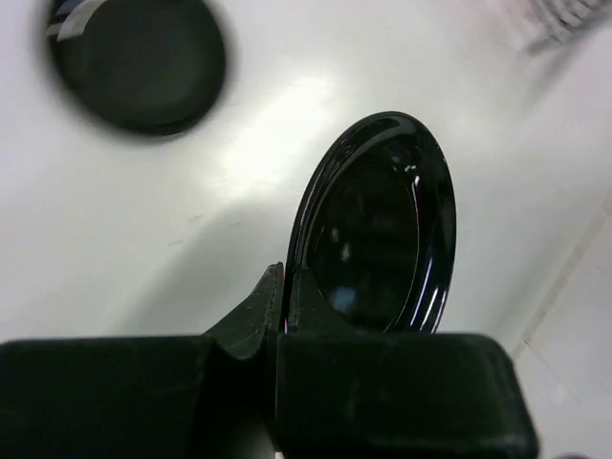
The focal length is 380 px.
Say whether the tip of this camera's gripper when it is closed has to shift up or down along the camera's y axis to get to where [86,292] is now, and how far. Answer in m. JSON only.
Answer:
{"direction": "down", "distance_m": 0.034}

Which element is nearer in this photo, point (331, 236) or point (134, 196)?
point (331, 236)

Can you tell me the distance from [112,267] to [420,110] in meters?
0.356

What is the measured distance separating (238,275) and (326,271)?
0.196 m

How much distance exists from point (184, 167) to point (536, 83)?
461 mm

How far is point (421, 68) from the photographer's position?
427mm

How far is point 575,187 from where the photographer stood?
51.2 centimetres

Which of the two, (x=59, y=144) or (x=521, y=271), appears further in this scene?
(x=521, y=271)

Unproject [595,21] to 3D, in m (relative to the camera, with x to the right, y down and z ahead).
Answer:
(0.404, -0.295, 0.527)

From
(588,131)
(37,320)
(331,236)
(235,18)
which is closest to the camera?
(331,236)

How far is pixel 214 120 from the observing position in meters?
0.348

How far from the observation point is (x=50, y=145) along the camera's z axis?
304mm

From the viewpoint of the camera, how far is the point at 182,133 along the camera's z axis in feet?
1.110

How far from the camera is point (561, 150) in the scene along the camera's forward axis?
50.4 centimetres

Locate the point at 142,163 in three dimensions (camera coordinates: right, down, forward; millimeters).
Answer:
(-146, -58, 327)

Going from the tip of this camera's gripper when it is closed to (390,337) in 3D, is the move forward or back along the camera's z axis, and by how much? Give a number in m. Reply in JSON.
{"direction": "back", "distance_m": 0.114}

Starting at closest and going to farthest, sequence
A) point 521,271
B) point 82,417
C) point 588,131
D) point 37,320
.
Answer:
point 82,417 → point 37,320 → point 521,271 → point 588,131

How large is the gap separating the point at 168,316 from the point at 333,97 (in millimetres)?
269

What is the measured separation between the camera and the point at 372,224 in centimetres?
18.5

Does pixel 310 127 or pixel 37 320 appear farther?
pixel 310 127

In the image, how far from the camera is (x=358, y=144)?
0.169 meters

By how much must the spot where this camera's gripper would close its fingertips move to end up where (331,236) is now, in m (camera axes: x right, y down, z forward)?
(0.017, -0.015, 0.025)

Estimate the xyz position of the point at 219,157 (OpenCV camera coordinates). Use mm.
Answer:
(-84, -68, 350)

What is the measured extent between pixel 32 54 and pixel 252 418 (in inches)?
14.26

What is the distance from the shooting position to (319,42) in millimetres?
385

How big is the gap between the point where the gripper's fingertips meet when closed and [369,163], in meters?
0.070

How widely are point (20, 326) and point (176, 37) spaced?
274mm
